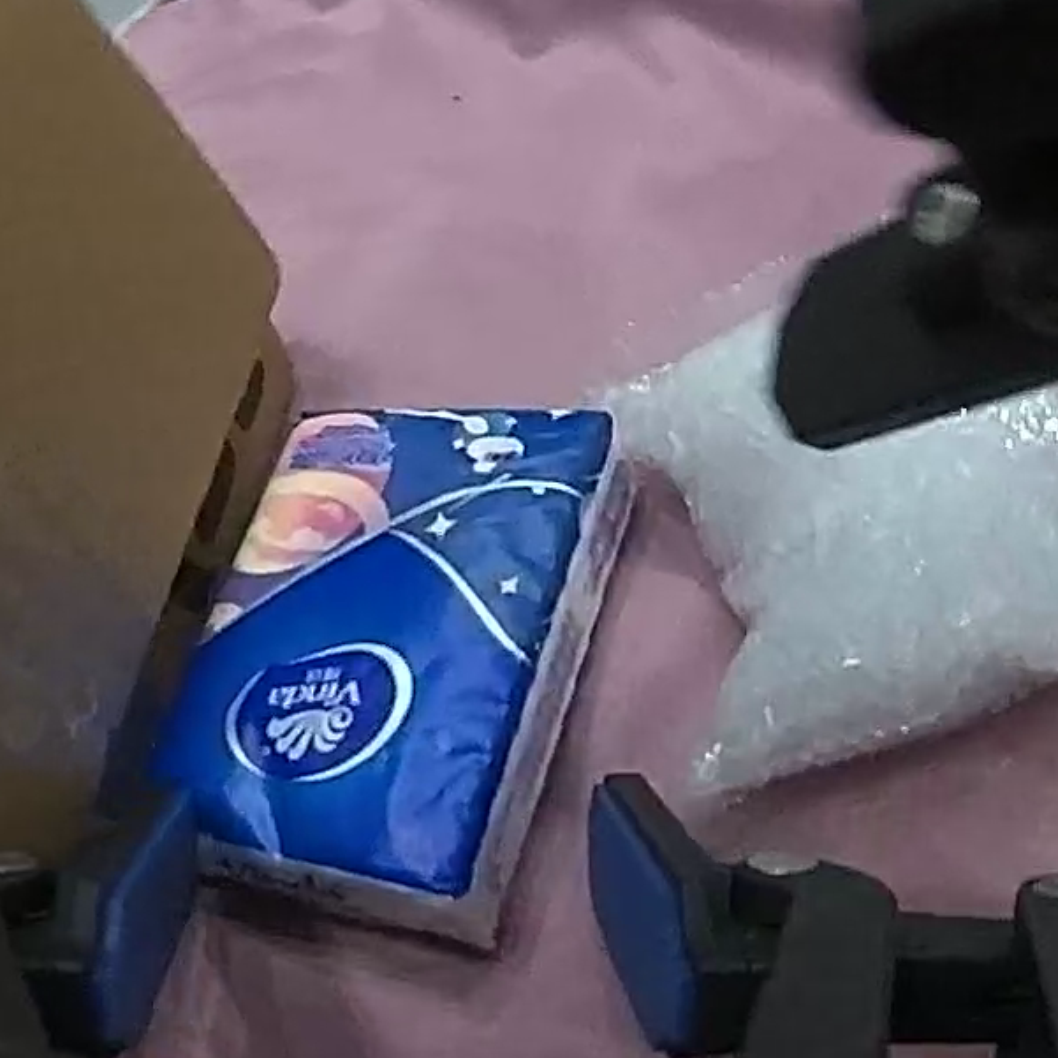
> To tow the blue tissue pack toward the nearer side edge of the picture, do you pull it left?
Yes
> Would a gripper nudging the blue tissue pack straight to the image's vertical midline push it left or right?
Right
